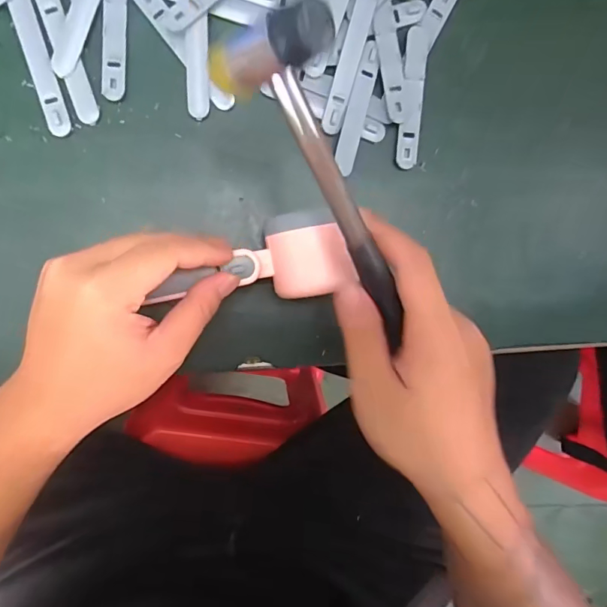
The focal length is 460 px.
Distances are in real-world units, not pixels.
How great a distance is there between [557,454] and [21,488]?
0.807 m

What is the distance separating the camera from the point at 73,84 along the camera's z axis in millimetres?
314

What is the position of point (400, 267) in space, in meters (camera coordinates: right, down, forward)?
(0.052, -0.019, 0.258)

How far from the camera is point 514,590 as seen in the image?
0.838ft

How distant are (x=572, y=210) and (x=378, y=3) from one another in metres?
0.211

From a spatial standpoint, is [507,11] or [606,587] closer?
[507,11]

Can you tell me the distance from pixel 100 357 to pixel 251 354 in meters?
0.125

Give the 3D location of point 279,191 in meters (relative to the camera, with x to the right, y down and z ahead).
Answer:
(-0.019, -0.079, 0.337)

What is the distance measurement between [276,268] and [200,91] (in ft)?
0.445

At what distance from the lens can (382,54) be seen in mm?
339

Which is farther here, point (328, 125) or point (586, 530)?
point (586, 530)

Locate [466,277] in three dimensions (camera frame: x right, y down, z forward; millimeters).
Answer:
(124, -18, 363)

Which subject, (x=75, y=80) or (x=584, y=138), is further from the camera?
(x=584, y=138)

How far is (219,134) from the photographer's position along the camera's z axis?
0.332m

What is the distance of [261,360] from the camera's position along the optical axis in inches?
13.62

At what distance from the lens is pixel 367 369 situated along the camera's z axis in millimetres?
258

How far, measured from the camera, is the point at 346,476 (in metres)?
0.447

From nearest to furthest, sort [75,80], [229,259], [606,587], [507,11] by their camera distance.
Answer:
[229,259], [75,80], [507,11], [606,587]

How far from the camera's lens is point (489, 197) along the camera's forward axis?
36.3 centimetres

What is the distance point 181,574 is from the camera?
34.5cm

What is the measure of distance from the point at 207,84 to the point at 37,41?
0.373 ft

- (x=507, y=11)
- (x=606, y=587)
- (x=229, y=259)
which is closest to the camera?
(x=229, y=259)

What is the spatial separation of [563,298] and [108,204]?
34.9 cm
